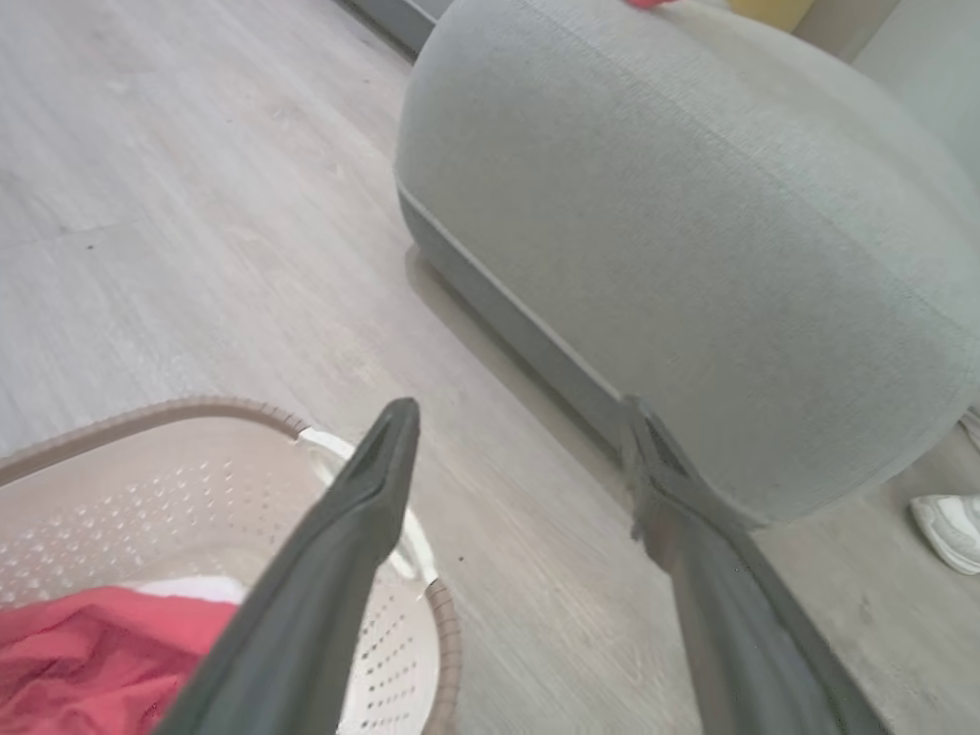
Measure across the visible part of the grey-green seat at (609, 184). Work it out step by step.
Actual span ≈ 55.7 cm
Endpoints: (413, 70), (973, 397)
Apparent span = √((973 - 413)² + (397 - 70)²) = 648 px
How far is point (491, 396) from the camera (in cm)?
57.0
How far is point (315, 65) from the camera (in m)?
0.904
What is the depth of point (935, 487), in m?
0.820
